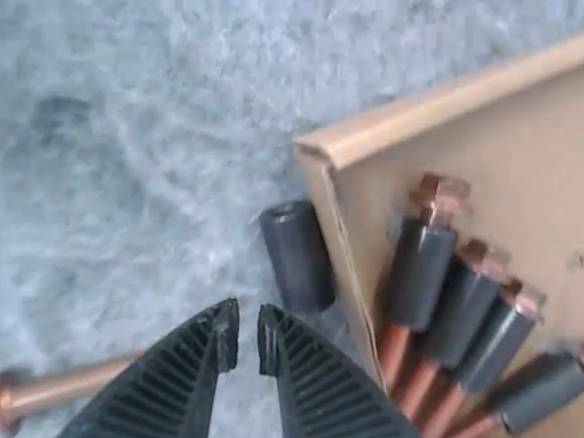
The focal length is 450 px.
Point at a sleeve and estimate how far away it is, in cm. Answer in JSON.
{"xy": [298, 257], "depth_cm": 13.7}
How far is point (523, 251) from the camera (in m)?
0.161
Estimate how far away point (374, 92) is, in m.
0.142
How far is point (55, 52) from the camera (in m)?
0.122
